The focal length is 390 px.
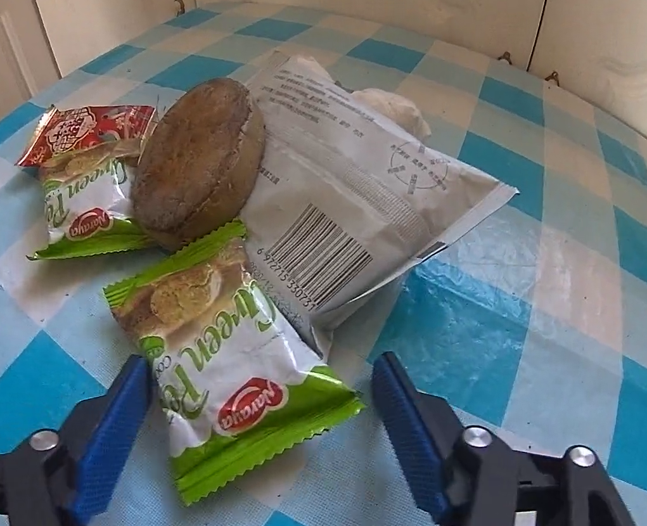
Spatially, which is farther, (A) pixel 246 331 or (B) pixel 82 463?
(A) pixel 246 331

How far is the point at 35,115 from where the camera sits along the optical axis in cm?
22.2

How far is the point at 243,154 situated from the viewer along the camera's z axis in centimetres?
14.0

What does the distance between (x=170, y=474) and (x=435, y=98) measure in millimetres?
265

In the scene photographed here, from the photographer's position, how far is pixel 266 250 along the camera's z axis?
0.137 m

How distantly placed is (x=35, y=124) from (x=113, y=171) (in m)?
0.142

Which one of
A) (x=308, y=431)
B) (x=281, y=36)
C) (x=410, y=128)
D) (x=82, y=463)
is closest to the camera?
(x=82, y=463)

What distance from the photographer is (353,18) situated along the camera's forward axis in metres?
0.346

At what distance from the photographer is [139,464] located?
0.101 m

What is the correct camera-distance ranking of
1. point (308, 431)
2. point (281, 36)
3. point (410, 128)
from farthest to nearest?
point (281, 36) → point (410, 128) → point (308, 431)

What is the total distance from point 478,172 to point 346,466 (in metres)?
0.110

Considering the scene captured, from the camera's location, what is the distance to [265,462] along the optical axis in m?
0.107

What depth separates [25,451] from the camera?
5.6 cm

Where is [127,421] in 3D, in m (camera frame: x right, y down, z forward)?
(-0.050, 0.042, 0.087)

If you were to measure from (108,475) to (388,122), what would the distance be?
15.1cm

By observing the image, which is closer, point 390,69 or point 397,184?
point 397,184

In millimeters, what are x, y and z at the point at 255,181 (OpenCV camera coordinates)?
(-27, -33, 152)

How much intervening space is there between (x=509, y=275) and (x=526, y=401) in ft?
0.186

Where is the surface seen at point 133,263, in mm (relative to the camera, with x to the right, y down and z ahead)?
(-78, 0, 147)

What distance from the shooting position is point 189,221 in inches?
5.20

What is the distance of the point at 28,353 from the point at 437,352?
0.511 feet

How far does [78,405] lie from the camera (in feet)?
0.254
